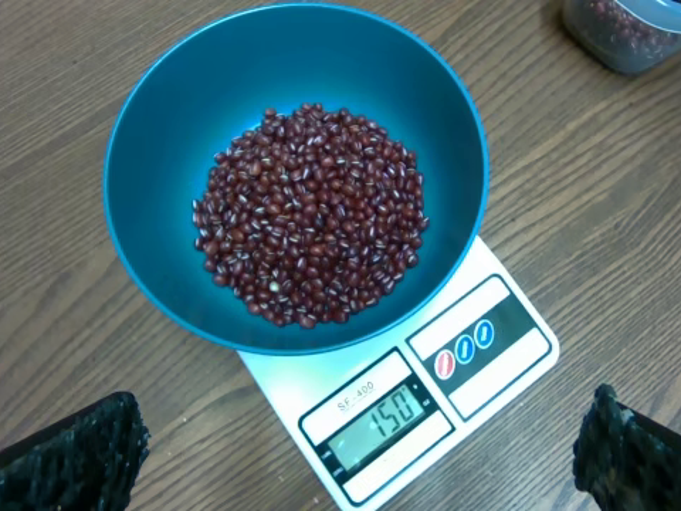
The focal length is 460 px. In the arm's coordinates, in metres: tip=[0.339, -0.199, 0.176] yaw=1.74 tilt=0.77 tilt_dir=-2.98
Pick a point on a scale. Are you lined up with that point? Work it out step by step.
Scale: at (382, 402)
Where the gripper would land if lowered straight down: (365, 412)
Error right in the image ≈ 0.009 m
Error up in the image ≈ 0.006 m
Image right, in the arm's axes = (cos(yaw), sin(yaw)) = (cos(1.74), sin(1.74)) = (-0.168, 0.986)
Image up, in the arm's axes = (-sin(yaw), cos(yaw)) = (-0.986, -0.168)
Move = error right · image right + error up · image up = 0.009 · (-0.168, 0.986) + 0.006 · (-0.986, -0.168) = (-0.007, 0.008) m
Target = tip + move = (0.339, -0.199) + (-0.007, 0.008) = (0.332, -0.191) m
Length of the move = √((-0.007)² + 0.008²) = 0.011 m
Lined up (within 0.02 m)? 0.011 < 0.02, so yes
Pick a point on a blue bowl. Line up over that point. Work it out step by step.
Blue bowl: at (284, 56)
Where the gripper would land if lowered straight down: (365, 412)
Error right in the image ≈ -0.044 m
Error up in the image ≈ 0.180 m
Image right, in the arm's axes = (cos(yaw), sin(yaw)) = (cos(1.74), sin(1.74)) = (-0.168, 0.986)
Image up, in the arm's axes = (-sin(yaw), cos(yaw)) = (-0.986, -0.168)
Move = error right · image right + error up · image up = -0.044 · (-0.168, 0.986) + 0.180 · (-0.986, -0.168) = (-0.170, -0.074) m
Target = tip + move = (0.339, -0.199) + (-0.170, -0.074) = (0.169, -0.273) m
Length of the move = √((-0.170)² + (-0.074)²) = 0.185 m
Lined up to begin with (within 0.02 m)? 0.185 ≥ 0.02, so no
